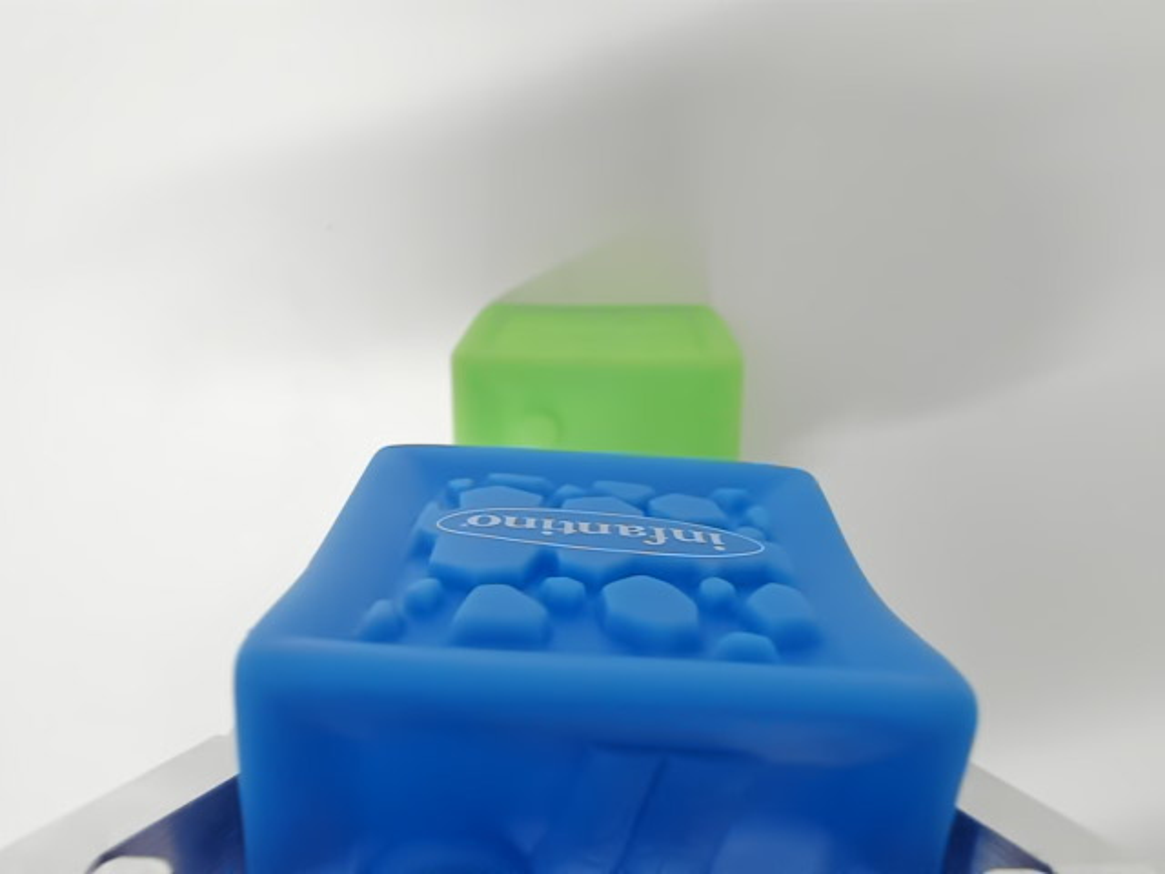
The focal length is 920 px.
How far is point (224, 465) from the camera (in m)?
0.230
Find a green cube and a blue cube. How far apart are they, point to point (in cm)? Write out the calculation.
Green cube: pixel (638, 377), depth ≈ 16.9 cm
Blue cube: pixel (645, 705), depth ≈ 7.0 cm
Gap across the image ≈ 3.2 cm
Depth gap = 16.9 - 7.0 = 9.9 cm
Distance = √(gap across the image² + depth gap²) = √(3.2² + 9.9²) = 10.4 cm
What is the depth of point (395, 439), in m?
0.227
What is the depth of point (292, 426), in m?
0.227
